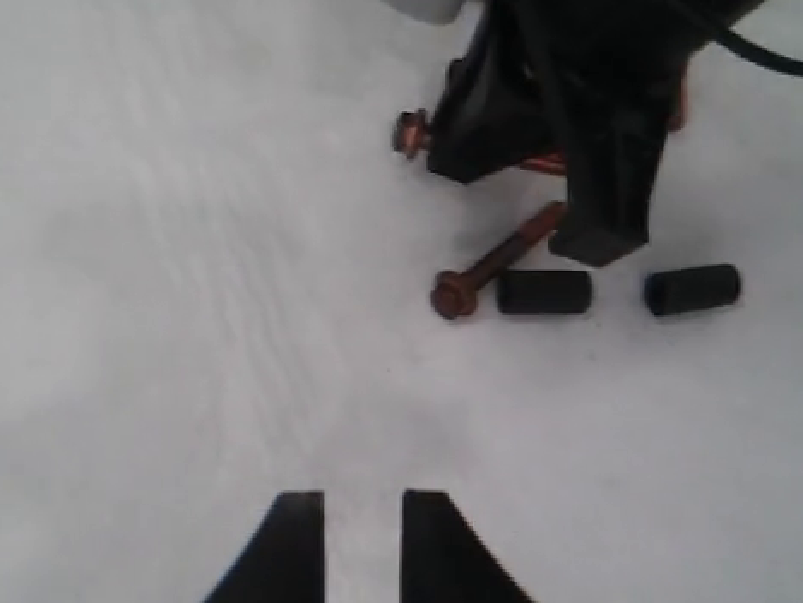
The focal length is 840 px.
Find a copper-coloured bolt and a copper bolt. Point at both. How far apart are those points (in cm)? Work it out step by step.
Copper-coloured bolt: pixel (411, 136), depth: about 34.2 cm
Copper bolt: pixel (452, 297), depth: about 32.0 cm
Gap in the image plane: about 6.8 cm
Depth gap = 34.2 - 32.0 = 2.2 cm
Straight-line distance = sqrt(gap in the image plane^2 + depth gap^2) = sqrt(6.8^2 + 2.2^2) = 7.1 cm
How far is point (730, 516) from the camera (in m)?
0.322
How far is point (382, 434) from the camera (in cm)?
30.8
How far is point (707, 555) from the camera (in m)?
0.315
